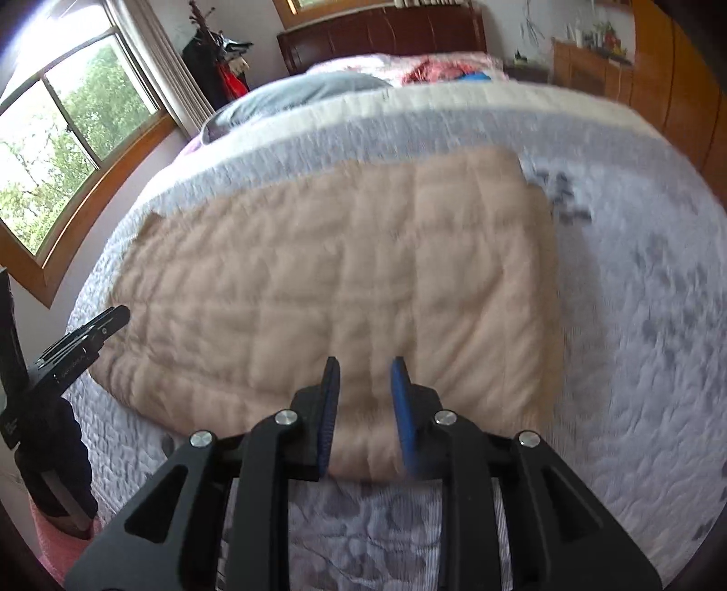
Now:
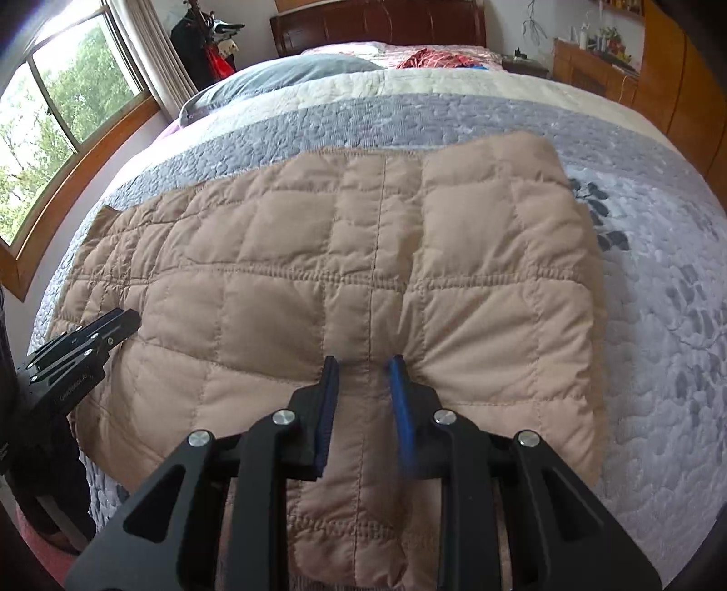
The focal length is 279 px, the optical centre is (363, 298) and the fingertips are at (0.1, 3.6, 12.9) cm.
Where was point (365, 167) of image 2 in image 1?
[374, 176]
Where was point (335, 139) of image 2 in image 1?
[350, 154]
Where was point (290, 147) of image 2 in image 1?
[313, 161]
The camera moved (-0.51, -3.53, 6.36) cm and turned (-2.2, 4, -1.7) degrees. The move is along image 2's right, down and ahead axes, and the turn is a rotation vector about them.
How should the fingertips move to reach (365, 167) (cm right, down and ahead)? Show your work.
Same point in image 1: (374, 176)
Lens distortion: small
With the camera's turn undone = (374, 176) rotated by (2.2, -4, 1.7) degrees = (358, 163)
Disparity in x = 358 - 365 = -7 px, too small to triangulate
Estimated depth ≈ 16.8 cm
Right of the camera ≈ 0.1 cm
Down from the camera ≈ -8.5 cm
Offset = (right, down, depth) - fingertips = (0.1, -8.5, 16.8) - (0.1, 3.6, 12.9) = (0.0, -12.1, 3.9) cm
Between the fingers? no
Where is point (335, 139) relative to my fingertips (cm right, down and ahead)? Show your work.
Same point in image 1: (350, 154)
Lens distortion: too large to triangulate
Estimated depth ≈ 26.4 cm
Right of the camera ≈ -3.1 cm
Down from the camera ≈ -17.0 cm
Offset = (right, down, depth) - fingertips = (-3.1, -17.0, 26.4) - (0.1, 3.6, 12.9) = (-3.2, -20.6, 13.5) cm
Between the fingers? no
